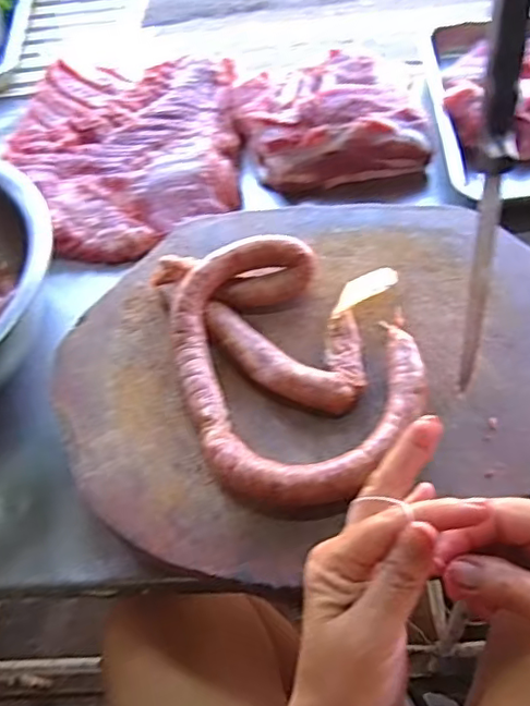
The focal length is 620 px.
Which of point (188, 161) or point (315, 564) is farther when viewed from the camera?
point (188, 161)

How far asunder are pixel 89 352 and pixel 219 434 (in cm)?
16.7

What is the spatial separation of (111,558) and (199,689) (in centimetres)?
13.5

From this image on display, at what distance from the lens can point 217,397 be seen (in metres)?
0.511

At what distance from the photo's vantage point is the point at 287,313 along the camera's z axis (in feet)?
1.880

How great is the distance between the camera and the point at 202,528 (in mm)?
465

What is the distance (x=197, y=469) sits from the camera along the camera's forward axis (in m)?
0.495

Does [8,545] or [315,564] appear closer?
[315,564]

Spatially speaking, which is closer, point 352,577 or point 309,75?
point 352,577

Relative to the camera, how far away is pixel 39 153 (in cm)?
83.1

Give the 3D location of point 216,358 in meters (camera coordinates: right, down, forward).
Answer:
(-0.041, 0.006, 0.541)

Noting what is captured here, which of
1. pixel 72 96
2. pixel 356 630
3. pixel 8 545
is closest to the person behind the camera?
pixel 356 630

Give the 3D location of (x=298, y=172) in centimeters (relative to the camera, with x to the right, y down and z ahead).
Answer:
(4.4, -22.8, 79.0)

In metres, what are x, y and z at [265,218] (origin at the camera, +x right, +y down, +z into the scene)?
(0.002, -0.141, 0.657)

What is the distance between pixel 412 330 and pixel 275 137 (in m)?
0.357

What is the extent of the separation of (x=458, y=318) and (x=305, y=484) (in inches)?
8.74

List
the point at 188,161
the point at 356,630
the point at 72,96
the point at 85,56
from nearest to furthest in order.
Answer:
the point at 356,630 < the point at 188,161 < the point at 72,96 < the point at 85,56

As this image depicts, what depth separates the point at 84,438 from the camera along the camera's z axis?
1.716 feet

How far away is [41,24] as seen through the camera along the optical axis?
109.1 cm

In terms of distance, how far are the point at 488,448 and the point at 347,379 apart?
4.90 inches

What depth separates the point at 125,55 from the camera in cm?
107.7

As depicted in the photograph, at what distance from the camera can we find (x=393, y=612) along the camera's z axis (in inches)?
10.67

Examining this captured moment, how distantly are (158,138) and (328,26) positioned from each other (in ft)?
6.145
